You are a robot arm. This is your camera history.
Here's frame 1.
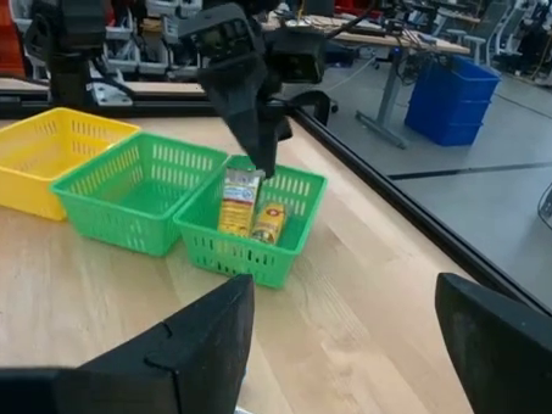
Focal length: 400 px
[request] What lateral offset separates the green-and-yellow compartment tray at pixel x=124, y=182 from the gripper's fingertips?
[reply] 21.7 cm left
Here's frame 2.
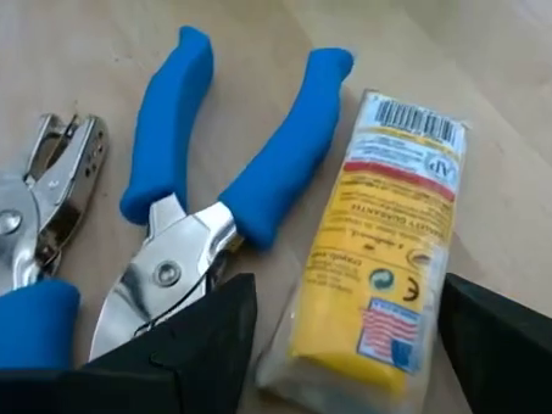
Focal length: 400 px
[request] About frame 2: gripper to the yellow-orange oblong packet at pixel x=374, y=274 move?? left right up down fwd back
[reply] 0.3 cm right, 1.7 cm up, 2.3 cm back
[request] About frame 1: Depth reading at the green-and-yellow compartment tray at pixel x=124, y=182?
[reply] about 44.1 cm
